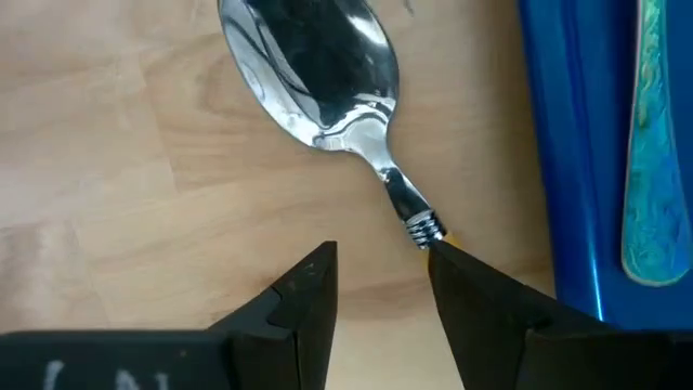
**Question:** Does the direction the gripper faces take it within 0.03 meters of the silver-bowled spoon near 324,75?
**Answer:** No.

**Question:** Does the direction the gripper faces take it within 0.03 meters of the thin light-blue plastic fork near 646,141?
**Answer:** No.

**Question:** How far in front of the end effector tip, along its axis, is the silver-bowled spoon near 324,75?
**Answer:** 19 millimeters.

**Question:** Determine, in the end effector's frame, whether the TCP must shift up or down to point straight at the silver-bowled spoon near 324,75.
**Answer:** Up.

